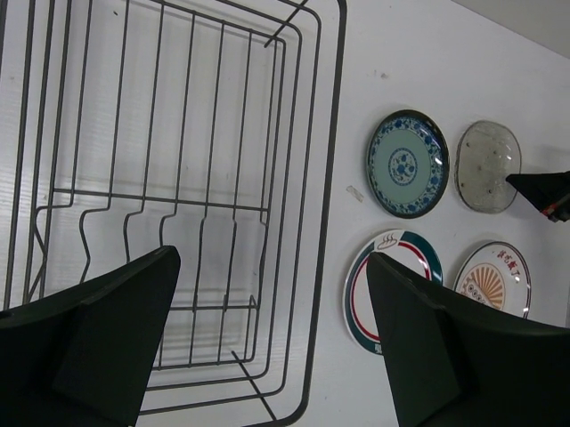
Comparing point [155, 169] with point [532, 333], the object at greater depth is point [155, 169].
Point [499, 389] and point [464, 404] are 0.6 in apart.
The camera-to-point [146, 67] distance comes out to 13.8 in.
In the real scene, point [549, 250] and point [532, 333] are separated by 30.1 in, point to point.
